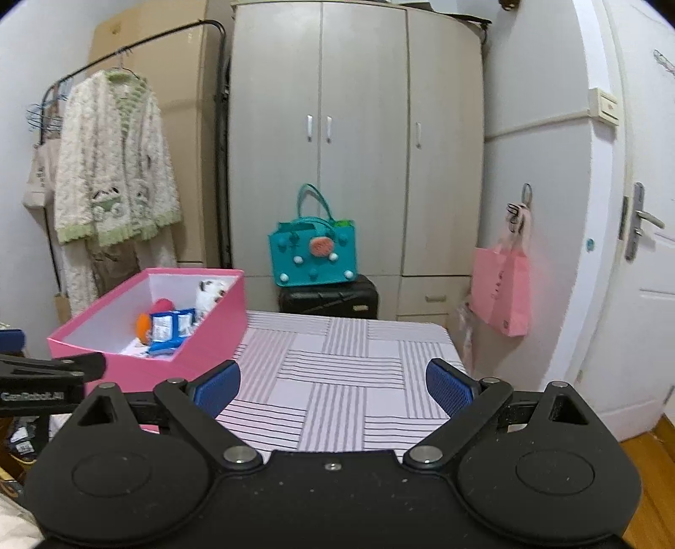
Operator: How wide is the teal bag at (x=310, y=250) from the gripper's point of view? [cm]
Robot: 29.4 cm.
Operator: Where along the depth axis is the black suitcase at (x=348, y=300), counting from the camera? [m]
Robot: 1.096 m.
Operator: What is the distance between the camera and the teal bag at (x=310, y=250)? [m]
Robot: 1.047 m.
